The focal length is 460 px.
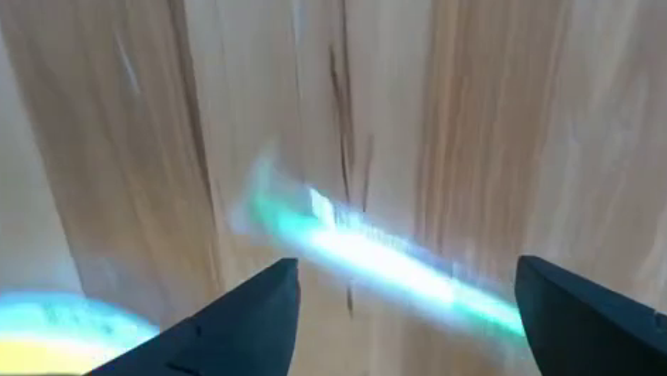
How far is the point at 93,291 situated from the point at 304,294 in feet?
0.190

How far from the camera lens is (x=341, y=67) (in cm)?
10.0

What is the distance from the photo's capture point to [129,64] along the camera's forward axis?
103 mm

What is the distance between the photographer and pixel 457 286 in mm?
121

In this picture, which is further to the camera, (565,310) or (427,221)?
(427,221)

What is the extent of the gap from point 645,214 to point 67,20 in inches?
5.51

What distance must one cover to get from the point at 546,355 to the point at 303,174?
66mm

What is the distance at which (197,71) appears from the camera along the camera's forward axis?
102 mm

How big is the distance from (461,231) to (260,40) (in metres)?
0.066

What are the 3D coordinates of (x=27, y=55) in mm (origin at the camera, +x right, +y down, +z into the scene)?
(-65, -28, 104)

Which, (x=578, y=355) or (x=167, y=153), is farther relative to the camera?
(x=167, y=153)

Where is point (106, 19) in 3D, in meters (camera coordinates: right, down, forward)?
(-0.047, -0.035, 0.099)

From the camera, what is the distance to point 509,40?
94mm

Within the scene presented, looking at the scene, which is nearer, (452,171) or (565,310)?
(565,310)

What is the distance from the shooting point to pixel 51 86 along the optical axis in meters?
0.107

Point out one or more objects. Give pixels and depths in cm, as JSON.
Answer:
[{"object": "wrapped green toothbrush", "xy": [378, 259], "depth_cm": 11.9}]

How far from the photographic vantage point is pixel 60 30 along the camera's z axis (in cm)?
10.1

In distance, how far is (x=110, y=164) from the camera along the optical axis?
0.114m
